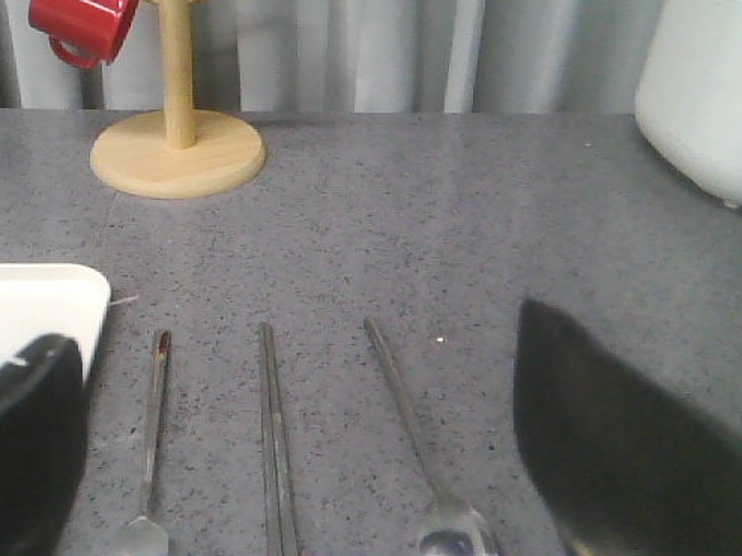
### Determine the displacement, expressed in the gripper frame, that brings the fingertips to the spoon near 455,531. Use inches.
Right: 2.8 inches, then down: 7.8 inches, then forward: 6.5 inches.

